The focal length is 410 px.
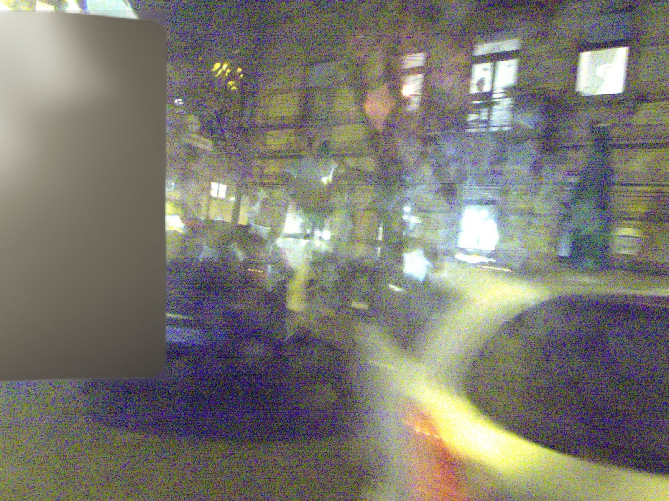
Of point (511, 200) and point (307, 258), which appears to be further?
point (511, 200)

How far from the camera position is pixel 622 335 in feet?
4.21

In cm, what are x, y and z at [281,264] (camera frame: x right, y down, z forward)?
(-44, 11, 334)

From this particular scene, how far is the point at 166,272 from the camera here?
10.2 ft

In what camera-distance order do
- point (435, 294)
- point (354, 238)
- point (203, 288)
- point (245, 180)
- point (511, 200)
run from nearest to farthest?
point (435, 294), point (203, 288), point (511, 200), point (354, 238), point (245, 180)

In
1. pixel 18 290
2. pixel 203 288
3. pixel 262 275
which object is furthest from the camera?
pixel 18 290

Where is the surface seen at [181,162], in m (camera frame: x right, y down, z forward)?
(-3.84, -2.13, 10.20)

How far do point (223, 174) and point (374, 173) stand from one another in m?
5.99

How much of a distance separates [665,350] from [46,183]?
120ft

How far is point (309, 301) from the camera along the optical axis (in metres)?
8.84

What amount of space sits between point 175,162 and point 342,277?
527 centimetres

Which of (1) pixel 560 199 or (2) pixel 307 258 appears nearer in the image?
(2) pixel 307 258

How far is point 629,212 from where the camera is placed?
9.52m

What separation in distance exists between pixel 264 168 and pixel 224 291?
11.9 metres

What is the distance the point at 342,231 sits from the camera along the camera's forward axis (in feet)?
42.3

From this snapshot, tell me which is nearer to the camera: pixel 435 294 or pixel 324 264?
pixel 435 294

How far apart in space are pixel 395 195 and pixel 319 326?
323cm

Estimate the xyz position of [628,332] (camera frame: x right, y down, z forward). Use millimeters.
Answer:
(900, 244, 1309)

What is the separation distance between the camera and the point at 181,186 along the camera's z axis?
10.9m

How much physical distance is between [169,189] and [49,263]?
21.3ft

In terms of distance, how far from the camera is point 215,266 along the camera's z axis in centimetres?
314

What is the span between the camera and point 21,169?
28856mm

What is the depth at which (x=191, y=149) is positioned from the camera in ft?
34.4
